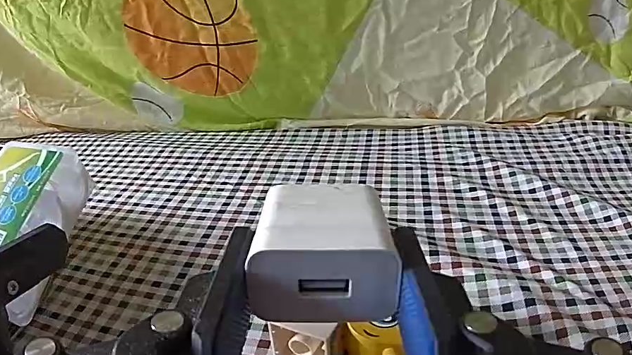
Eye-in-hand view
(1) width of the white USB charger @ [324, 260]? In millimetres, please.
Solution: about 35 mm
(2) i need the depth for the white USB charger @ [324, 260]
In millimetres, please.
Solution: about 99 mm
